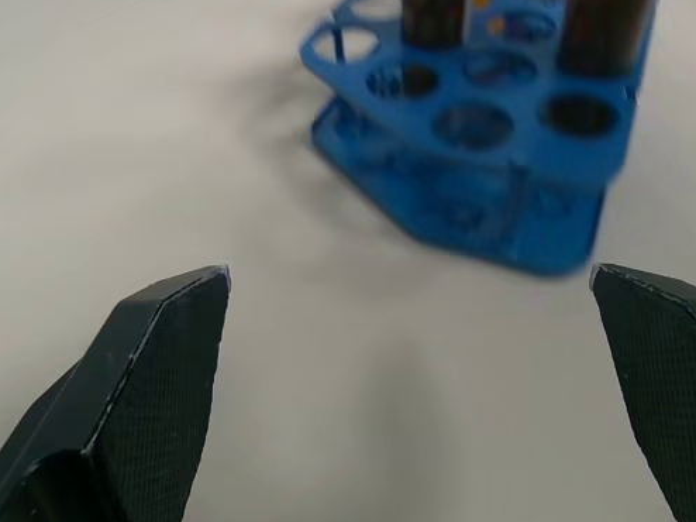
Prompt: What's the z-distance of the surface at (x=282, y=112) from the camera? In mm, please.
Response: 269 millimetres.

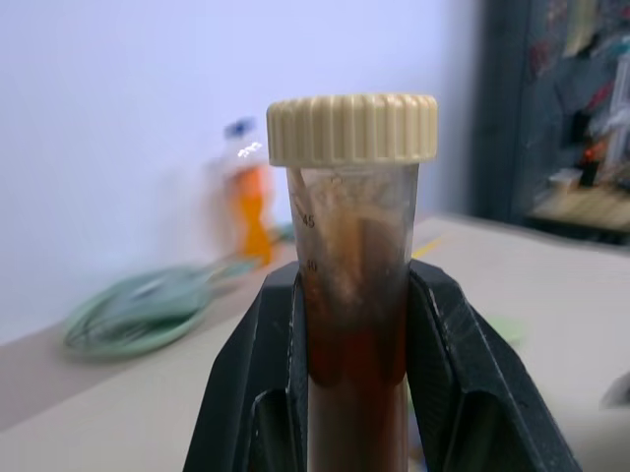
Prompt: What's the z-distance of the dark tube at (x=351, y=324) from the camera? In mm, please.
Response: 80 millimetres.

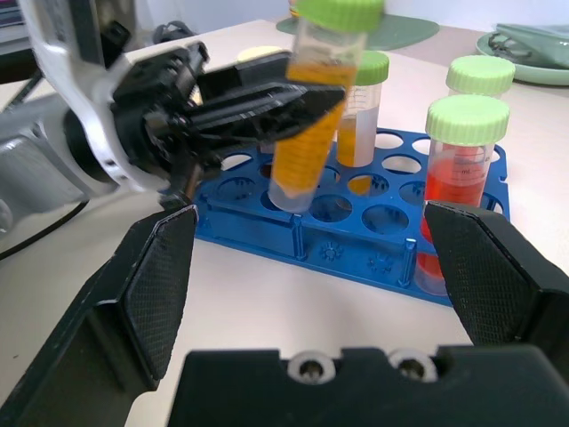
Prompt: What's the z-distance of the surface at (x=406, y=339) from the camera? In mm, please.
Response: 195 millimetres.

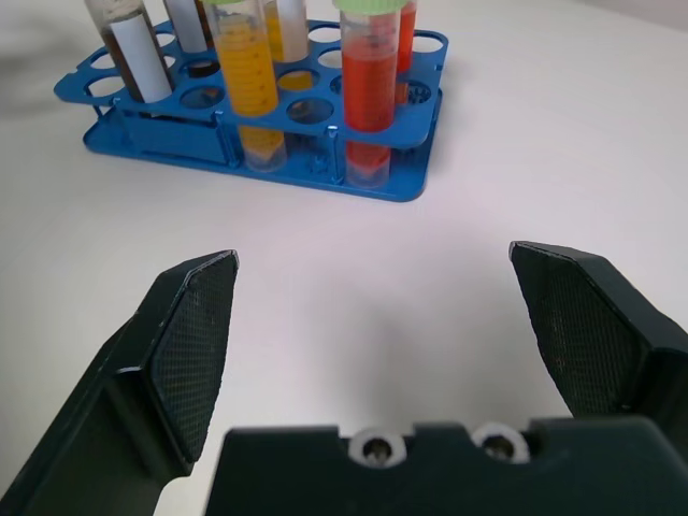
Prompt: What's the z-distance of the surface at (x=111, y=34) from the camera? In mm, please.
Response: 223 millimetres.

